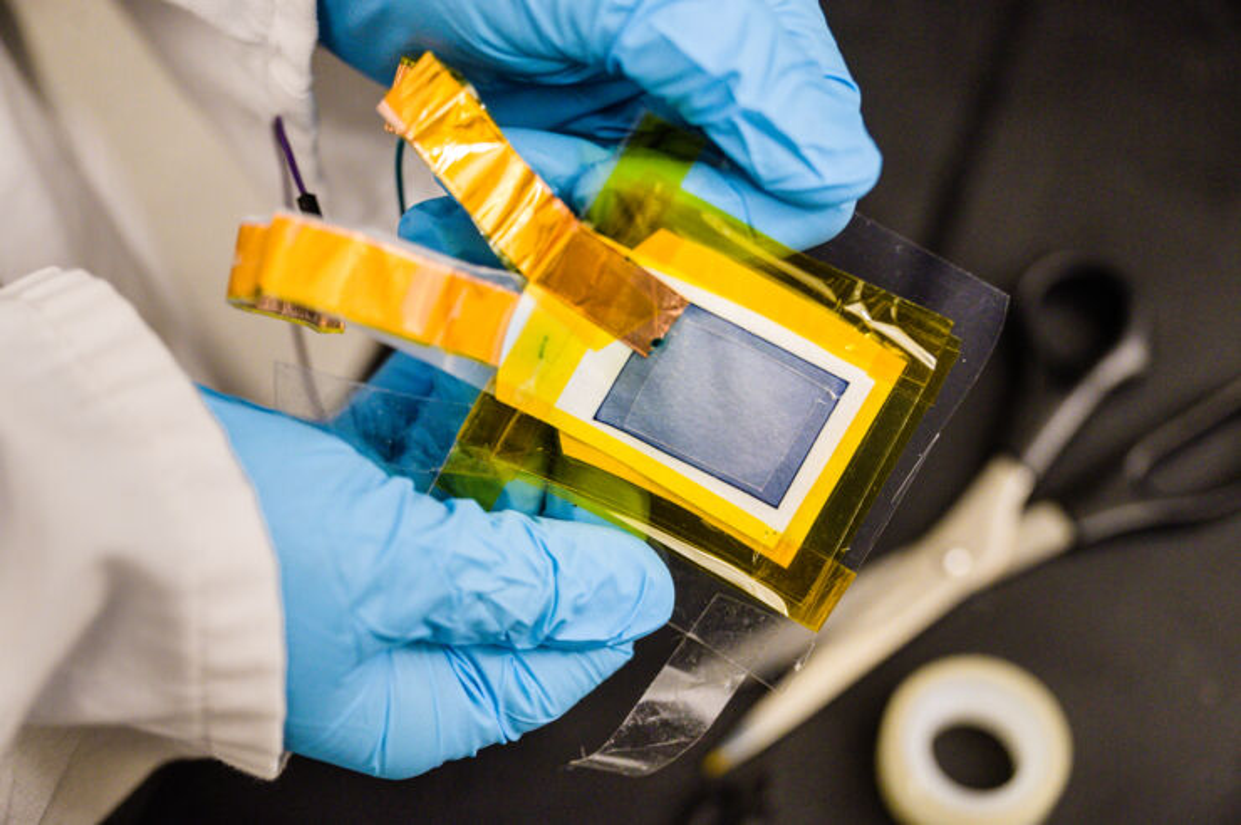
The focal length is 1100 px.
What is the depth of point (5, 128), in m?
0.199
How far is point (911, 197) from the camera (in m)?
0.315
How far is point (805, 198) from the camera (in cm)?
21.8
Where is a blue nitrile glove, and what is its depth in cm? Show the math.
Position in the image: (428, 602)
Edge pixels: (203, 398), (606, 676)
Size in the image = √((606 − 203)² + (676 − 398)²) = 490 px
Physical size ≈ 8.9 cm
Distance from the camera = focal length × physical size / size in the image = 1100 × 8.9 / 490 = 20.0 cm
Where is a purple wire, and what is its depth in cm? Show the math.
Position in the image: (287, 153)
Edge pixels: (275, 118), (302, 193)
Size in the image = √((302 − 275)² + (193 − 118)²) = 80 px
Physical size ≈ 1.7 cm
Distance from the camera = focal length × physical size / size in the image = 1100 × 1.7 / 80 = 23.4 cm
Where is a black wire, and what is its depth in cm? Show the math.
Position in the image: (399, 176)
Edge pixels: (399, 138), (401, 213)
Size in the image = √((401 − 399)² + (213 − 138)²) = 75 px
Physical size ≈ 1.8 cm
Distance from the camera = focal length × physical size / size in the image = 1100 × 1.8 / 75 = 26.4 cm
